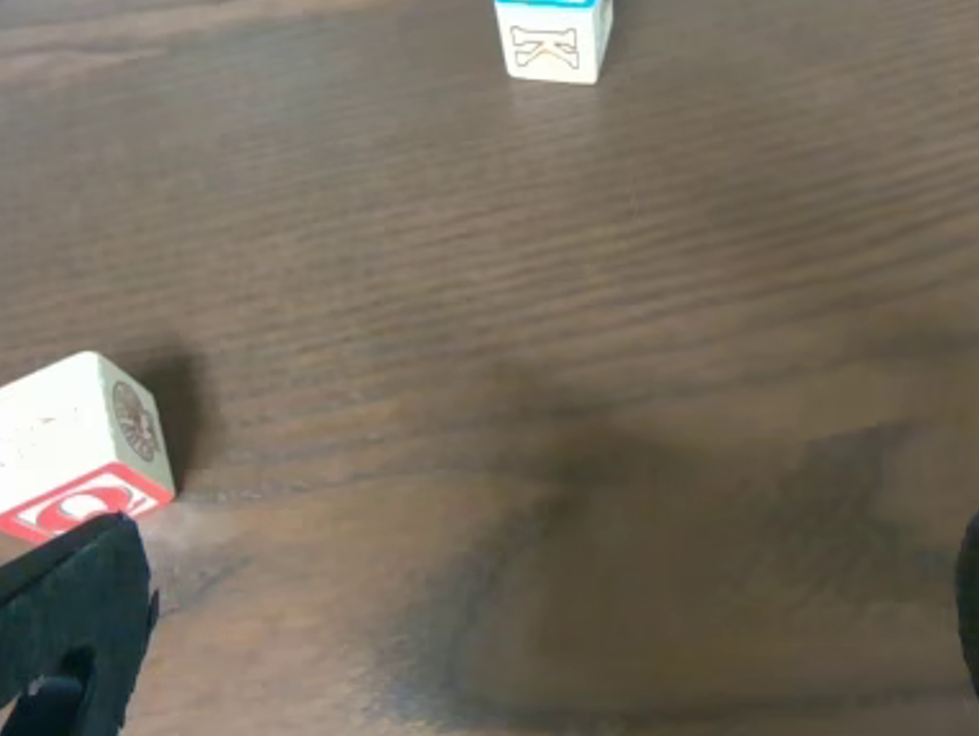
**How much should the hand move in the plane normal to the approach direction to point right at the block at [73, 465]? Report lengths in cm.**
left by 10.1 centimetres, then down by 4.1 centimetres

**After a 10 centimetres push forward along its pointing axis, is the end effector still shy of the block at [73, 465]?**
no

